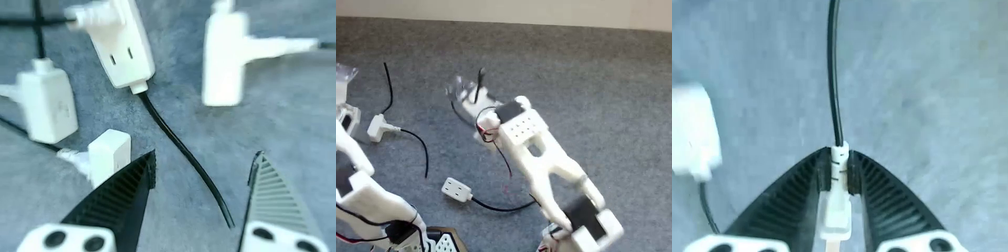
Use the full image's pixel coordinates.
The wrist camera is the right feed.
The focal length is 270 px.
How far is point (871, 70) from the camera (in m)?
0.183
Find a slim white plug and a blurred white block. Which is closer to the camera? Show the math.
Slim white plug: pixel (835, 204), depth ≈ 13.0 cm
Blurred white block: pixel (688, 137), depth ≈ 16.8 cm
Compare the depths: 13.0 < 16.8
Closer to the camera: slim white plug
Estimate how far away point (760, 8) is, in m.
0.166
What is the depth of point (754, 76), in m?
0.178
